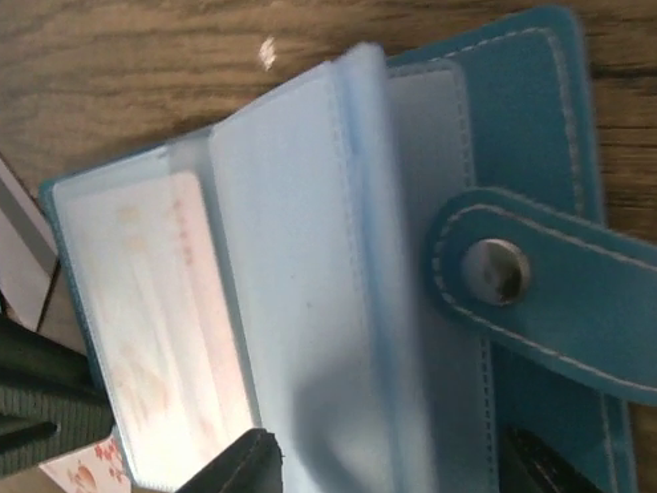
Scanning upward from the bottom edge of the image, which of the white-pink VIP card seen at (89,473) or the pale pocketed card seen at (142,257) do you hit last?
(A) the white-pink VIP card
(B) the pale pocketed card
(B)
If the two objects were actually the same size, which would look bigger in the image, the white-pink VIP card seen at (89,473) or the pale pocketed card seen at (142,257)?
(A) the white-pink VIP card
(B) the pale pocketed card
(B)
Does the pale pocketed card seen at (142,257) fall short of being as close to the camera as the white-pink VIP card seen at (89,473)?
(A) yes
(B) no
(B)
